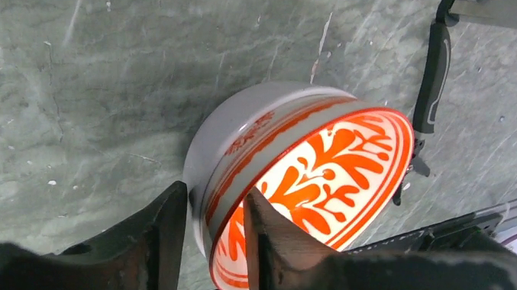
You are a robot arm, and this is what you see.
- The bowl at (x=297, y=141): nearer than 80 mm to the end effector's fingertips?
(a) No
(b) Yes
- b
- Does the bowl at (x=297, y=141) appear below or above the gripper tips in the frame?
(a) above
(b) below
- a
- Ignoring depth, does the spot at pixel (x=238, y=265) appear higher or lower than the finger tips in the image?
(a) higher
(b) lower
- b
